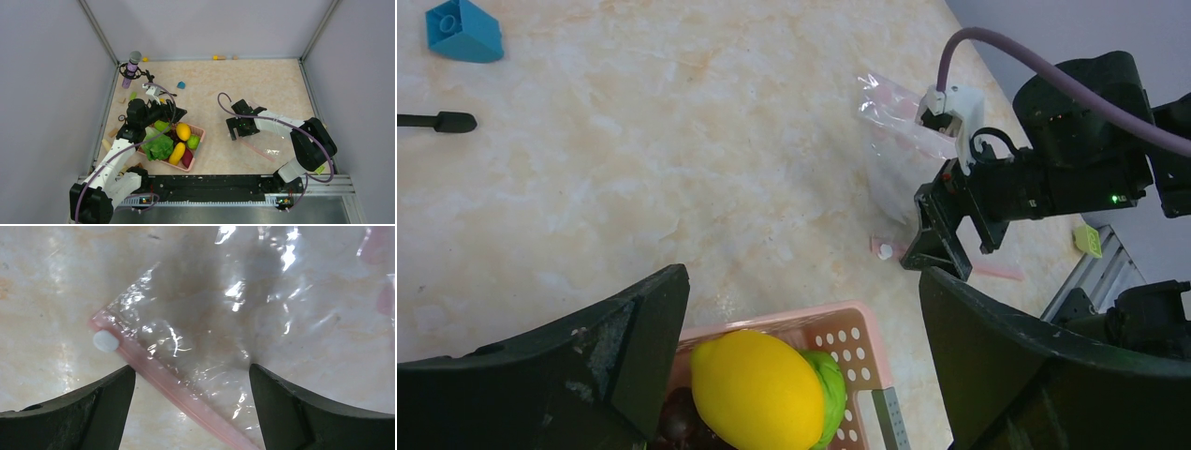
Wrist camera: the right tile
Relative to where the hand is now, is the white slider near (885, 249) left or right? Right.
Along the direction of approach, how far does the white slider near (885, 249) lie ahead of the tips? About 0.183 meters.
